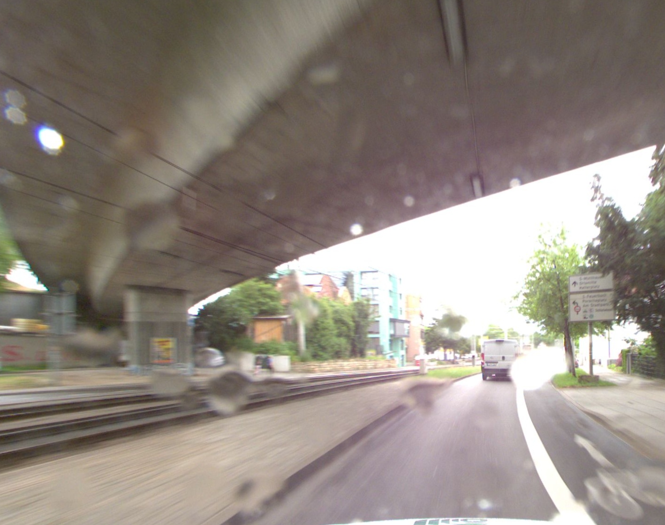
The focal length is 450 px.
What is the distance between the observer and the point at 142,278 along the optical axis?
110 feet

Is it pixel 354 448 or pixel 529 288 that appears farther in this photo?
pixel 529 288

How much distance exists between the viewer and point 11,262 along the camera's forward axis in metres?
49.8

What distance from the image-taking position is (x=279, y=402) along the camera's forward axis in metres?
14.0

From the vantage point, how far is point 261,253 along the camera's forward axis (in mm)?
23463

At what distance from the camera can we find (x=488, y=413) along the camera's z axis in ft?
32.3

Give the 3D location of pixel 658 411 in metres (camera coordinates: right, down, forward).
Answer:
(6.89, 3.02, 8.07)

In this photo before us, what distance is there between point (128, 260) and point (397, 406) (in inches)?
814

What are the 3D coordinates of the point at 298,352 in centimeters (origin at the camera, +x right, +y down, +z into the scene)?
(-333, 960, 5010)

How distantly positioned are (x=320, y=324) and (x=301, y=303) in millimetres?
3327

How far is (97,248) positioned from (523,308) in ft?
82.3

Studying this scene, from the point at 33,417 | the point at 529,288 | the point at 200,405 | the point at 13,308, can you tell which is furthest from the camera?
the point at 13,308

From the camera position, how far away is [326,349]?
50.8 metres

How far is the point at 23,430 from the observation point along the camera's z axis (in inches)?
404

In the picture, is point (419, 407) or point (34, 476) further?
point (419, 407)

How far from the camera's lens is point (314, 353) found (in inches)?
1961

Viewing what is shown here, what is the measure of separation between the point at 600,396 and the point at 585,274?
25.8 ft

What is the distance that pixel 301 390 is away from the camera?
1852cm

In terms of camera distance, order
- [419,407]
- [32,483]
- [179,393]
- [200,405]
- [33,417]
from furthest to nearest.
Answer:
[179,393] > [200,405] > [33,417] > [419,407] > [32,483]

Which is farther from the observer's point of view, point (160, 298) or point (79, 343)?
point (79, 343)

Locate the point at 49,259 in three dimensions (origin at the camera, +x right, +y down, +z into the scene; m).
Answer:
(-20.73, 0.36, 41.67)

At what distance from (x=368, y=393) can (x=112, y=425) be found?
23.9 ft

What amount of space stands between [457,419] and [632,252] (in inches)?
454
